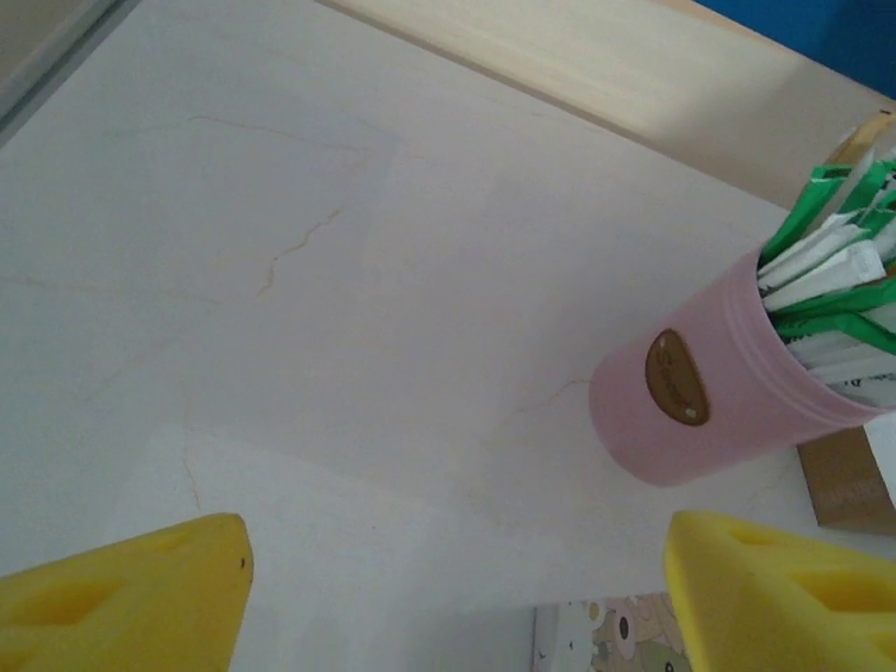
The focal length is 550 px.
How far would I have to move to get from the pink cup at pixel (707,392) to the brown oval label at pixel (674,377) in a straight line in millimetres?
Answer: 22
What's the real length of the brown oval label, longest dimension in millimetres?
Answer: 54
